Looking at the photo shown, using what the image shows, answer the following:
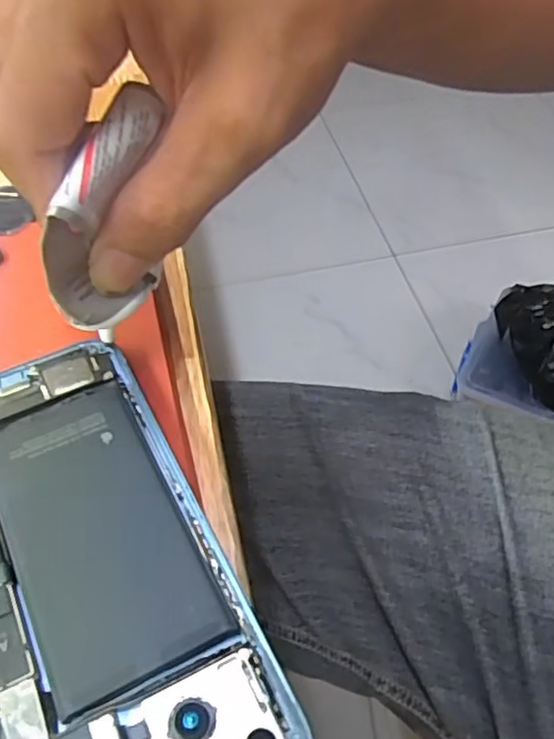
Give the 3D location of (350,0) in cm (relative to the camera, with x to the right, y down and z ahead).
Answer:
(2.0, -9.9, 17.5)

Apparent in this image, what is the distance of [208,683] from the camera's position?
15.1cm

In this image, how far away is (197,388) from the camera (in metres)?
0.232

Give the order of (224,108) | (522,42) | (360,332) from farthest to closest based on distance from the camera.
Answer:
(360,332), (522,42), (224,108)

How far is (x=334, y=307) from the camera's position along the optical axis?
4.127 feet

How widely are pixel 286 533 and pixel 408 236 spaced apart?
109.1cm

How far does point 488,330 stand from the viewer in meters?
1.032

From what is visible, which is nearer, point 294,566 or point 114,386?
point 114,386

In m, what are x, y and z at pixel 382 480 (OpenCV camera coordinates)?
(0.063, 0.067, 0.364)

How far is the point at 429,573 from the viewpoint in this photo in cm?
34.8

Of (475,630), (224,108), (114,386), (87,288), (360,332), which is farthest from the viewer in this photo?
(360,332)

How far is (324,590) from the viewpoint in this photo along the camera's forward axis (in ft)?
1.188

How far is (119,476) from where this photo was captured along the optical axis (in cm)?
19.2

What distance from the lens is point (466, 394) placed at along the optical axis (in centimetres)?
92.2

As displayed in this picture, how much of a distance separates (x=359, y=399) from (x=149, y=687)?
0.275 meters

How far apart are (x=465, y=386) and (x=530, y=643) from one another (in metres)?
0.639

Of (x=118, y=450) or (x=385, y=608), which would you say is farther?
(x=385, y=608)

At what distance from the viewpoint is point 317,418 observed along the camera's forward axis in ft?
1.280

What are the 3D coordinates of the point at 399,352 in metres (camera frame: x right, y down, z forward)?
(0.239, -0.029, 1.211)

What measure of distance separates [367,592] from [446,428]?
0.367 feet

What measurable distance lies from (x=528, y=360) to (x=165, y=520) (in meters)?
0.794

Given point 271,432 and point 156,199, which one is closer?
point 156,199

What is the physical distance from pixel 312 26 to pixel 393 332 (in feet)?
3.607
